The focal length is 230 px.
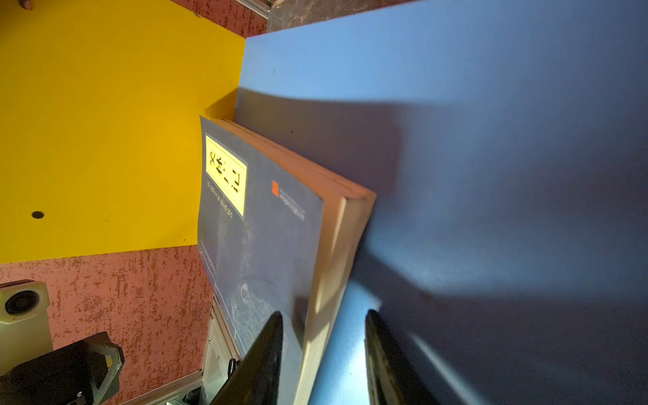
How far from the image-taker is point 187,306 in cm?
65.5

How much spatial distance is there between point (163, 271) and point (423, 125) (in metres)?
0.694

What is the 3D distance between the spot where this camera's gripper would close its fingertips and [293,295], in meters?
0.015

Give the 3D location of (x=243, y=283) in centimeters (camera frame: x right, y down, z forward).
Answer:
(-4.9, 5.2, 14.6)

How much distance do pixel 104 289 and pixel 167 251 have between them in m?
0.138

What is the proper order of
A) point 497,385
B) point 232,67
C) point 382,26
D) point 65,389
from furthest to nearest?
point 65,389 → point 232,67 → point 382,26 → point 497,385

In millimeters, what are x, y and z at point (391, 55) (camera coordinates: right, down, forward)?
(30, -55, 95)

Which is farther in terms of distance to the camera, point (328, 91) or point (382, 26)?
point (328, 91)

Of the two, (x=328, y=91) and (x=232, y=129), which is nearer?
(x=328, y=91)

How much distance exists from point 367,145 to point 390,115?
1.6cm

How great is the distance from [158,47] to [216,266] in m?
0.169

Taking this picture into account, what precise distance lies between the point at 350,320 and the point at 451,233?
0.063 meters

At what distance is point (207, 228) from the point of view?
21.2 cm

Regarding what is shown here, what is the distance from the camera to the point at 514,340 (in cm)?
6.3

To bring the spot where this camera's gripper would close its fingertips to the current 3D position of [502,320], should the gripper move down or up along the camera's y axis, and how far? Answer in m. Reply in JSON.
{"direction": "up", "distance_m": 0.017}

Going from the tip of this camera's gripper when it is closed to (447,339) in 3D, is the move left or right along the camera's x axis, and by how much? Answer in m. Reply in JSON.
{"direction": "right", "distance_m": 0.044}

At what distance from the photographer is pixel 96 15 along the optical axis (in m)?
0.153

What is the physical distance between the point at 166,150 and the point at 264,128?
0.098 metres

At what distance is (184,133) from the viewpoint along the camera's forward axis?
0.209 metres

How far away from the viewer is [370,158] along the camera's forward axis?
0.101 meters

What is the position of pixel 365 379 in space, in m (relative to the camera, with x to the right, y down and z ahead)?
(0.020, 0.077, 0.103)

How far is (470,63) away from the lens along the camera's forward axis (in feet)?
0.238

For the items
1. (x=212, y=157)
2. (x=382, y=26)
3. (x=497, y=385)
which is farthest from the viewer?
(x=212, y=157)

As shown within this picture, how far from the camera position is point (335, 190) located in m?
0.082

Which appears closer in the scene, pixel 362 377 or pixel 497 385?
pixel 497 385

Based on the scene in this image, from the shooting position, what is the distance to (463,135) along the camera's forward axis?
0.240 ft

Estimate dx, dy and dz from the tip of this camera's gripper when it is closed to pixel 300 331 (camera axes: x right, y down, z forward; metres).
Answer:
(-0.007, 0.002, 0.001)
